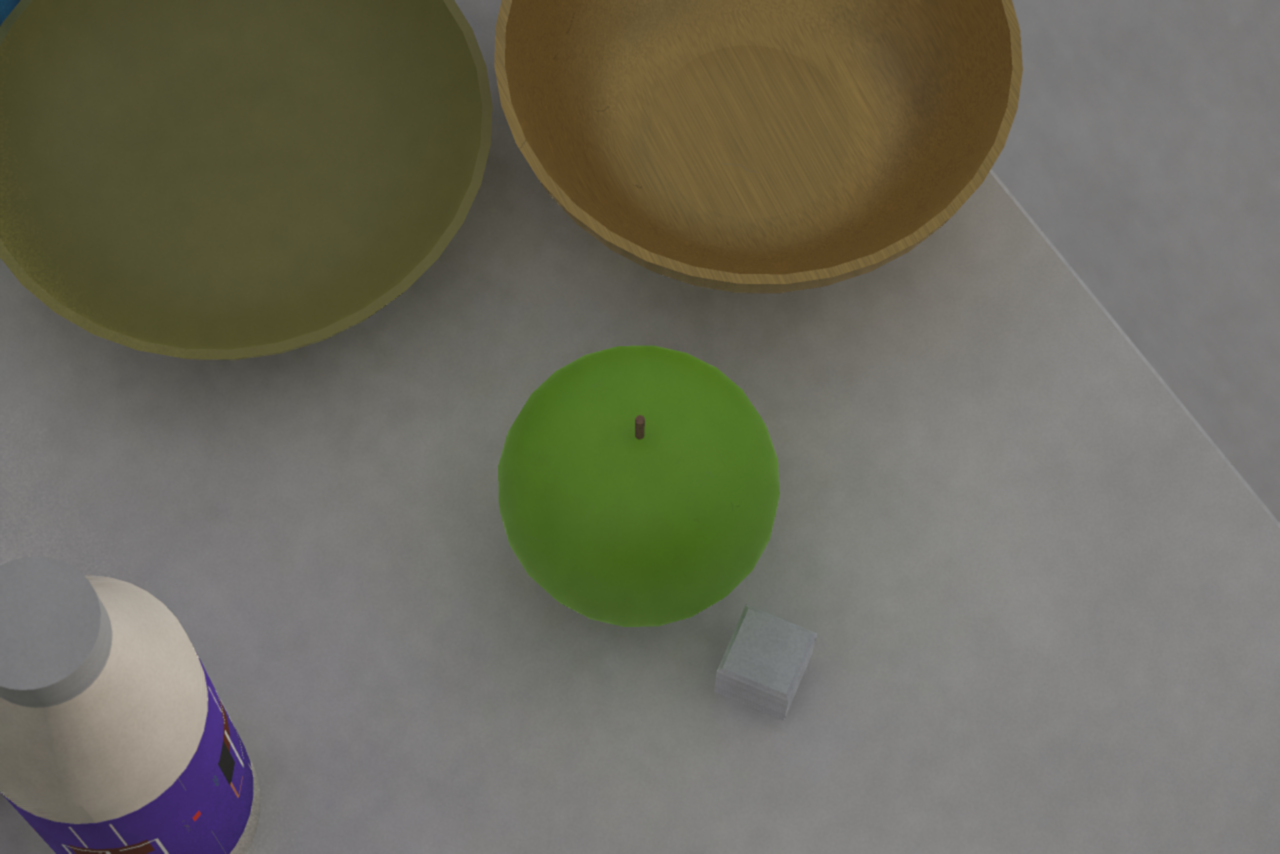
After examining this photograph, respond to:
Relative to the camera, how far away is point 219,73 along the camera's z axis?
2.463 feet

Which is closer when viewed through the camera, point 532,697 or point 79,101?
point 532,697

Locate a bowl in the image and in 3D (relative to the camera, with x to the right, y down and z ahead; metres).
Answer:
[234,163], at (-0.123, -0.080, 0.738)

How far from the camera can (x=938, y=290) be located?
0.728 meters

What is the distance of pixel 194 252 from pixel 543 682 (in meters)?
0.170

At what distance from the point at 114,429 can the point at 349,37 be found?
142mm

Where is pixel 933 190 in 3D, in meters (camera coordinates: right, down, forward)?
(0.086, -0.069, 0.714)

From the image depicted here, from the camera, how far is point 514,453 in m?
0.647

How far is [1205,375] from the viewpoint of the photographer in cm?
116.0

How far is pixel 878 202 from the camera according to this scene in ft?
2.390

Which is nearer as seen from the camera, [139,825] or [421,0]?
[139,825]

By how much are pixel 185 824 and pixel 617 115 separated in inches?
10.39

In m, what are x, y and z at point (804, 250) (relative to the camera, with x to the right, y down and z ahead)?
(0.049, -0.052, 0.722)

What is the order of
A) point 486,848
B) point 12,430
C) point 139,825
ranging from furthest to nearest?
point 12,430 > point 486,848 > point 139,825

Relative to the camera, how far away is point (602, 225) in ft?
2.224

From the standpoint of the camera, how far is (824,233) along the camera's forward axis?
2.387 feet

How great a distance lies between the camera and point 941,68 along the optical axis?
735 mm

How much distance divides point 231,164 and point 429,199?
65 millimetres
